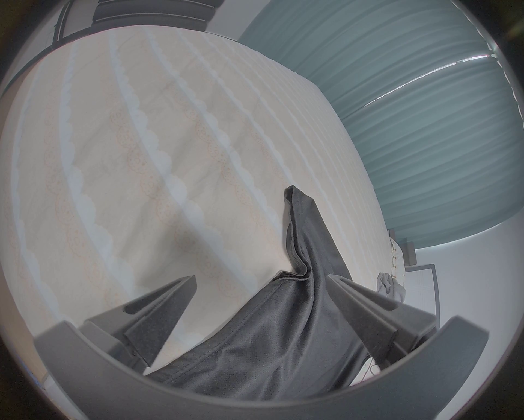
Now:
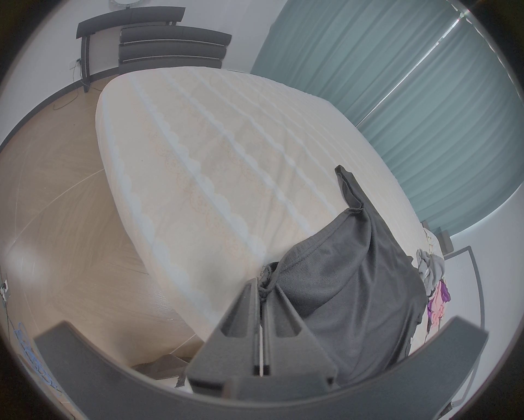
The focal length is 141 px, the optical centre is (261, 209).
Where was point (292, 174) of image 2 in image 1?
[169, 226]
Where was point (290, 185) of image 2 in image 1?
[156, 256]
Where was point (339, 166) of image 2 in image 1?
[291, 188]
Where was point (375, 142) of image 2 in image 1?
[360, 139]
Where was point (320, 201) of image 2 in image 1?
[224, 275]
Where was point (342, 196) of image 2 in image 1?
[283, 246]
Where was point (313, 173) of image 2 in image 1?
[229, 211]
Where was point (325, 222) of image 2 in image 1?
[224, 313]
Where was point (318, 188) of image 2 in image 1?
[228, 246]
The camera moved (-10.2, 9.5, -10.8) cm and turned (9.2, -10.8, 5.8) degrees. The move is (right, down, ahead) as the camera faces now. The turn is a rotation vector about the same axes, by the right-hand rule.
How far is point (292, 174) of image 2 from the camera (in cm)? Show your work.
Match in image 1: (169, 226)
Lens distortion: too large to triangulate
Depth ≈ 22.0 cm
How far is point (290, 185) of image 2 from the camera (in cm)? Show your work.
Match in image 1: (156, 256)
Lens distortion: too large to triangulate
Depth ≈ 20.6 cm
